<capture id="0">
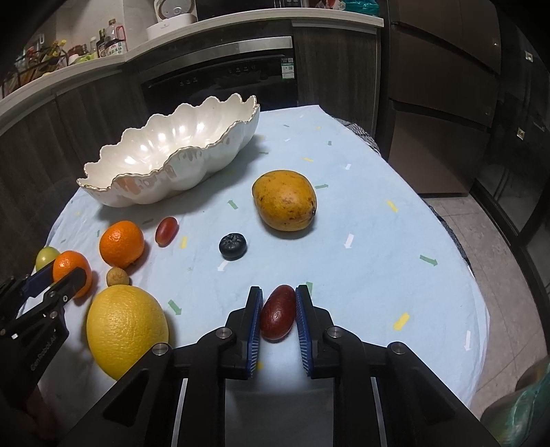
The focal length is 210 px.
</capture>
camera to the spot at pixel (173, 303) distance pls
135 mm
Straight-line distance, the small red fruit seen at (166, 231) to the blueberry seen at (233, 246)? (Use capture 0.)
73 mm
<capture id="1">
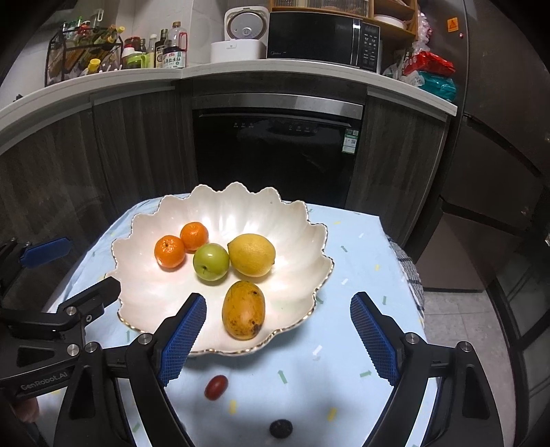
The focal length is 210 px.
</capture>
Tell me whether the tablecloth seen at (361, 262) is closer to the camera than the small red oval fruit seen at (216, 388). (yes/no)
no
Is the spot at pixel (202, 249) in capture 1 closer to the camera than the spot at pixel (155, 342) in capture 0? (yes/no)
no
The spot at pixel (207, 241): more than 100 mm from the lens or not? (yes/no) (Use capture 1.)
yes
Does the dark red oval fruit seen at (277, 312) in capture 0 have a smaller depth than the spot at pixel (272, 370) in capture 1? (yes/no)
yes
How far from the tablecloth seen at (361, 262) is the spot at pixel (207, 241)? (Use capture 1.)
243 mm
